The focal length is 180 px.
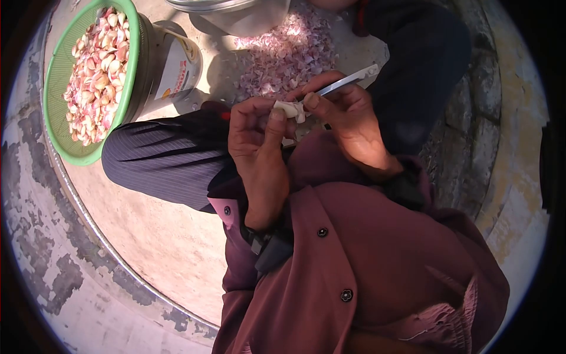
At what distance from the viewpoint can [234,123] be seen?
195 mm

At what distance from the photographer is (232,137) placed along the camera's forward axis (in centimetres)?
19.9

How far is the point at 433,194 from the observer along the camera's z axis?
232mm

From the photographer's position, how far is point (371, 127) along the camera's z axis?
7.31 inches

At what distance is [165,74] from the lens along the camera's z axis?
0.326 m

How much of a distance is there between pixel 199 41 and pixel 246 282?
0.735 m

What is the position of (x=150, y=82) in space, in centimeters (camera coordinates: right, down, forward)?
(-26.4, -17.8, 27.5)

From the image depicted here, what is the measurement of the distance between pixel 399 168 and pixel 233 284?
0.321 metres

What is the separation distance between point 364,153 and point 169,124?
312mm

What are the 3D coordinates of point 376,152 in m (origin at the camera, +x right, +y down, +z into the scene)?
(0.116, -0.019, 0.191)

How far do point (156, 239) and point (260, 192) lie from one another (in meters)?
1.206

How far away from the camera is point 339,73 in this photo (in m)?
0.179

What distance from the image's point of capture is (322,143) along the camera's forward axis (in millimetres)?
295

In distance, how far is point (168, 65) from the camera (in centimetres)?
32.5

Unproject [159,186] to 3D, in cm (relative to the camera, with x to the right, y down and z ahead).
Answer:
(-18.4, 2.7, 23.6)

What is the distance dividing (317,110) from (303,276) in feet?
0.576

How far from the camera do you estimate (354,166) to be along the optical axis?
0.241 m
